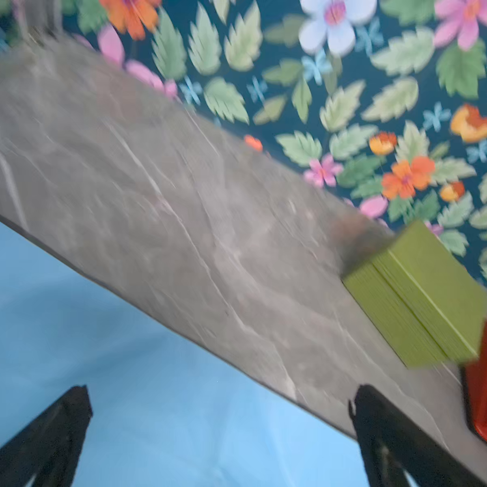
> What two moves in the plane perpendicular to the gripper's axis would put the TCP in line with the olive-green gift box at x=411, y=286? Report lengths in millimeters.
213 mm right, 86 mm down
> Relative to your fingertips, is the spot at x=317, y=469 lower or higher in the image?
lower
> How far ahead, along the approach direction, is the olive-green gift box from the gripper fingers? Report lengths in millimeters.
roughly 188 mm
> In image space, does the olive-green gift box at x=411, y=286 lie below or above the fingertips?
above
